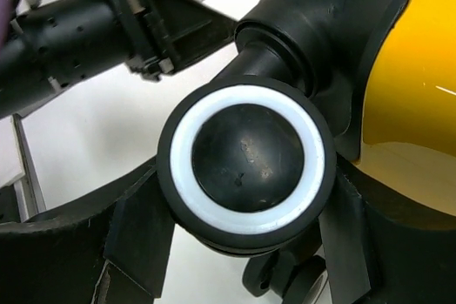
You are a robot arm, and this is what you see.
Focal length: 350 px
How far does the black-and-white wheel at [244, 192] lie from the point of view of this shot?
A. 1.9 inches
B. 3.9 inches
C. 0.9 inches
B
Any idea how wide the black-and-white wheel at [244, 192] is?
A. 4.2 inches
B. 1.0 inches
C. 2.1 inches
C
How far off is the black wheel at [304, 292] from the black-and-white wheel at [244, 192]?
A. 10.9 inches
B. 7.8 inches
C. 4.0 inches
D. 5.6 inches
B
